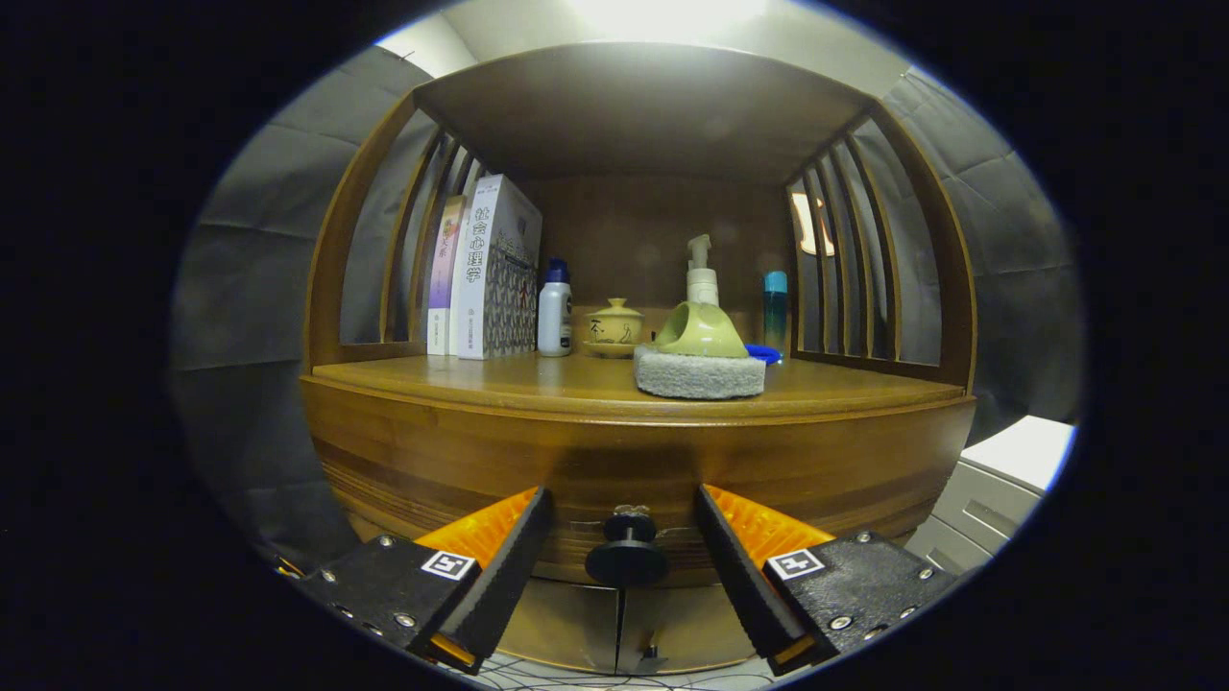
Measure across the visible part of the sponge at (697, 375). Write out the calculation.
Actual span ≈ 7.1 cm
Edges: (635, 368), (763, 383)
Span in the image = √((763 - 635)² + (383 - 368)²) = 129 px
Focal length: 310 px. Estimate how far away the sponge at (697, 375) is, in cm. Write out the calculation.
Depth = focal length × actual span / span in the image = 310 × 7.1 / 129 = 17.1 cm
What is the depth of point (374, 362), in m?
0.231
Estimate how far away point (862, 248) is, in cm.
27.0
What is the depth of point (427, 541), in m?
0.078
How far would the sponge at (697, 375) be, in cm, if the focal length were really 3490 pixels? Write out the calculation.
Depth = focal length × actual span / span in the image = 3490 × 7.1 / 129 = 192.1 cm
